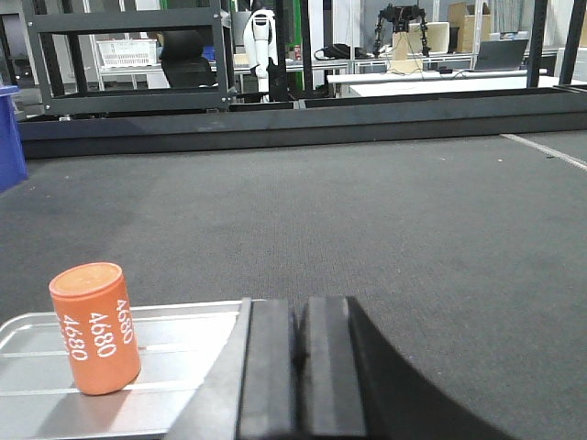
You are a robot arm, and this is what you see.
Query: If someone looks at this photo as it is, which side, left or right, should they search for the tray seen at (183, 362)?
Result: Left
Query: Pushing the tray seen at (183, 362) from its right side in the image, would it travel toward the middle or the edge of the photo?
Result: The edge
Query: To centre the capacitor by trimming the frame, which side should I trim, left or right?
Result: Right
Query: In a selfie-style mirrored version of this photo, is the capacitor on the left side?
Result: No
